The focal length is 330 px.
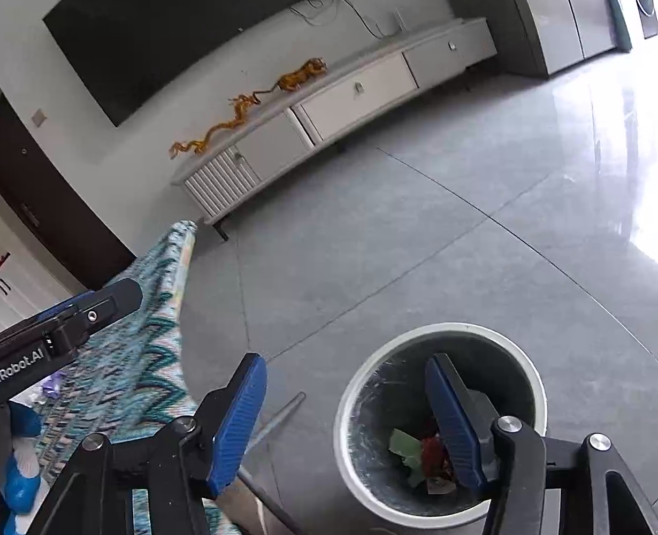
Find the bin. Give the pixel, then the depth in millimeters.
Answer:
(352, 418), 386 millimeters

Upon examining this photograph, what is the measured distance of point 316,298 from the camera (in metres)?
0.97

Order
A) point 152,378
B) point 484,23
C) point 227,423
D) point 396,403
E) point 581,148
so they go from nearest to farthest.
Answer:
point 227,423
point 152,378
point 396,403
point 581,148
point 484,23

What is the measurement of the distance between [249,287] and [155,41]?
4.234ft

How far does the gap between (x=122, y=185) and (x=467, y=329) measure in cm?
183.5

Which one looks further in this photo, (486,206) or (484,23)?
(484,23)

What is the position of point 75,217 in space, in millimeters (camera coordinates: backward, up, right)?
(-2010, 407, -2004)

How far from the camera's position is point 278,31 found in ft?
4.43

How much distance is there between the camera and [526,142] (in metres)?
0.98

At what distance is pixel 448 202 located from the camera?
0.97m

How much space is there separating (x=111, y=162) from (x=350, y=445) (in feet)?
5.93

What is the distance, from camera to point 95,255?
223.0cm

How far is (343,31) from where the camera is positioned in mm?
1431

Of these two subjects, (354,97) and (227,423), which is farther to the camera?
(354,97)

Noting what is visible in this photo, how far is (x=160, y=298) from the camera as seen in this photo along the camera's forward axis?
350mm

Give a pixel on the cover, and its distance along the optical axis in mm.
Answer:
[159,349], 292 mm

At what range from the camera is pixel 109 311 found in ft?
0.47

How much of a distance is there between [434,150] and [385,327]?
813 mm

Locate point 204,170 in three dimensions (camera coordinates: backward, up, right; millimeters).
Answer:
(-1377, 438, -566)
